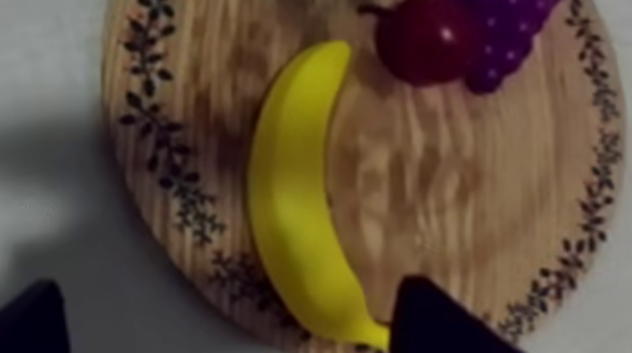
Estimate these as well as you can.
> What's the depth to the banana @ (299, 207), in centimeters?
25.3 centimeters
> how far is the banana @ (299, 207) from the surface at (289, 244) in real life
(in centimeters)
1.5 centimeters
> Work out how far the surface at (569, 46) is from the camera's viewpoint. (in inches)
13.7 inches
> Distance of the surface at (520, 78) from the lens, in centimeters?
33.9 centimeters
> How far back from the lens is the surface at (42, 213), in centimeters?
25.4 centimeters
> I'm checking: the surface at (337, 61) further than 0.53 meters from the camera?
Nope
